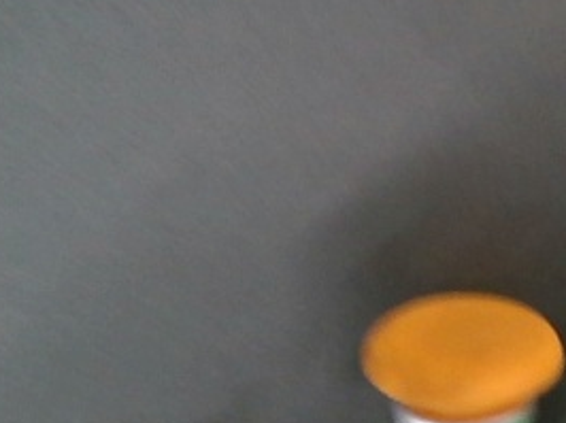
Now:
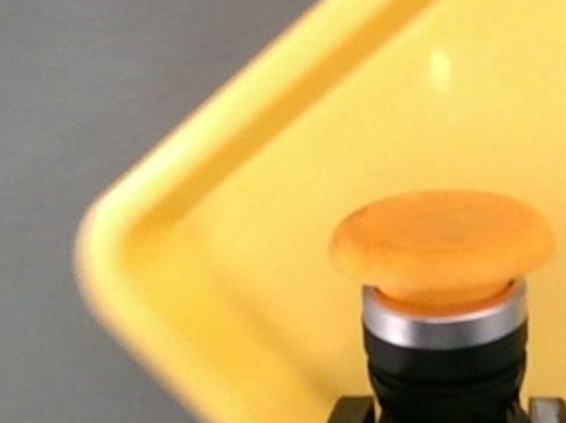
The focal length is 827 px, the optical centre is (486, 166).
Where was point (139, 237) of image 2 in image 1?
out of view
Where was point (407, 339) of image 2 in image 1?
moved
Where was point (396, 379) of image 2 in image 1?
moved
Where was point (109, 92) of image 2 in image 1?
out of view
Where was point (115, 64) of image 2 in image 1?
out of view
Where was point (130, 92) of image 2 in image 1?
out of view
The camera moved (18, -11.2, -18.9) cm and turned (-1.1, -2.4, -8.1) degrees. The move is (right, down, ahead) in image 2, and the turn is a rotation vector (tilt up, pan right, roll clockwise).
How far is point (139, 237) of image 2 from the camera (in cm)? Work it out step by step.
In image 1: out of view, so can't triangulate
Depth by eye ≈ 31.0 cm
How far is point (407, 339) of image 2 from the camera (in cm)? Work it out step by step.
In image 1: it moved, so can't triangulate
Depth by eye ≈ 13.2 cm
